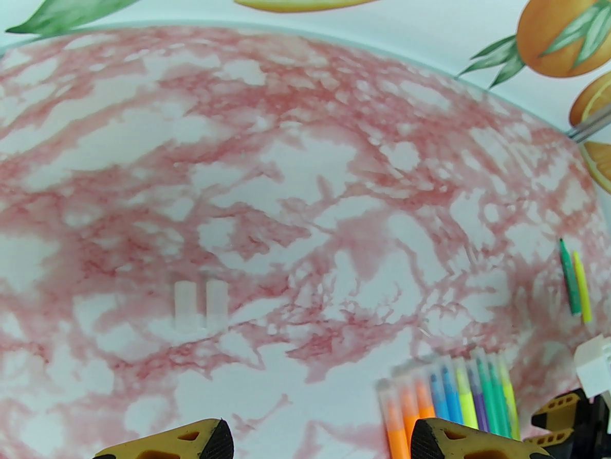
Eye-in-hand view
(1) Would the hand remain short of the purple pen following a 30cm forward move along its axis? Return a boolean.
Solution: False
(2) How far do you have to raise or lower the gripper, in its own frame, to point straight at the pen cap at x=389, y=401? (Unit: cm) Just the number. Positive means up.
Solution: -13.8
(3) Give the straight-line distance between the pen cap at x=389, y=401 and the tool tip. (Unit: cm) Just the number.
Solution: 19.7
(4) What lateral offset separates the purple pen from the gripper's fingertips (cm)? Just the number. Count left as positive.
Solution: -16.2
